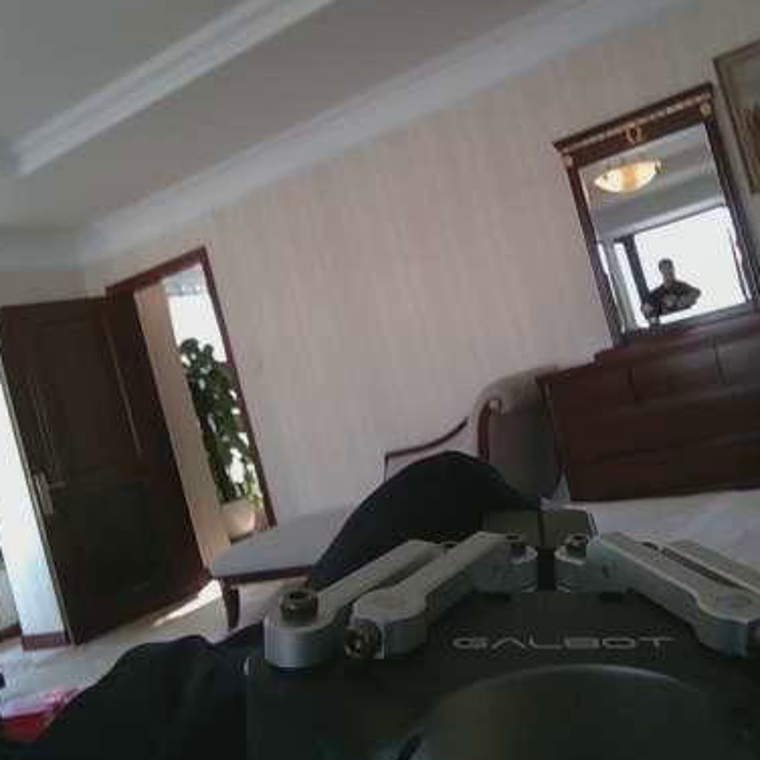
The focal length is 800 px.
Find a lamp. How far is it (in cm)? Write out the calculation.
Pixel: (623, 178)
Opposite edges: (597, 185), (658, 170)
Apparent span = sqrt((658 - 597)^2 + (185 - 170)^2) = 63 px
Actual span: about 27.6 cm
Distance = focal length * actual span / apparent span = 800 * 27.6 / 63 = 350.5 cm
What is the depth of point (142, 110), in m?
3.52
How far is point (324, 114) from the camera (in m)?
4.14
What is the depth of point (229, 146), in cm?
427.7
